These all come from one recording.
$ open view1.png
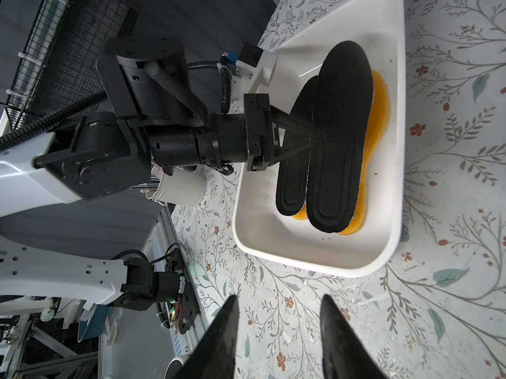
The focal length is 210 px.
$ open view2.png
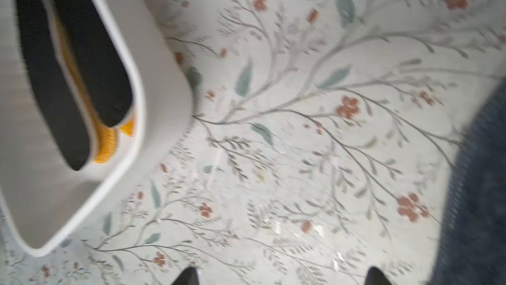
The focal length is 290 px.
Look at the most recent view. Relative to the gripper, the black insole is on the left.
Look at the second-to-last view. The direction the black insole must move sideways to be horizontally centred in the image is left.
